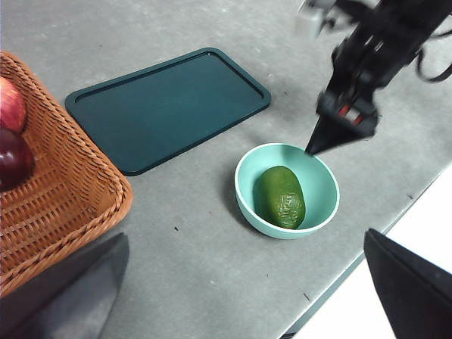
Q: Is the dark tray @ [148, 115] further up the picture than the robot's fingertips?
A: yes
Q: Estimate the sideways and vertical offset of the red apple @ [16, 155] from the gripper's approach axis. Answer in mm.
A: 231 left / 47 down
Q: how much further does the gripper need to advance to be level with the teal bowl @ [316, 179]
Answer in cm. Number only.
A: 27.6
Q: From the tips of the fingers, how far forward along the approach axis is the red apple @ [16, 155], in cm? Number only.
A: 21.7
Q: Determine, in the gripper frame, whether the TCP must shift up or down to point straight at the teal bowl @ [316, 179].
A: down
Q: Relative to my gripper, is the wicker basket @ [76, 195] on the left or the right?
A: left
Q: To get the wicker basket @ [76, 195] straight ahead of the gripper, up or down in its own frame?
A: down
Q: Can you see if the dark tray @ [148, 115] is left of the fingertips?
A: yes
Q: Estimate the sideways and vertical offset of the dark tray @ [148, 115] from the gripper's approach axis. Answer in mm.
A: 138 left / 40 down
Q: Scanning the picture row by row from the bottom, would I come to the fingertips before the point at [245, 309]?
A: no
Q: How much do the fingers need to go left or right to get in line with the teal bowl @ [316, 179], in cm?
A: 8.2 right
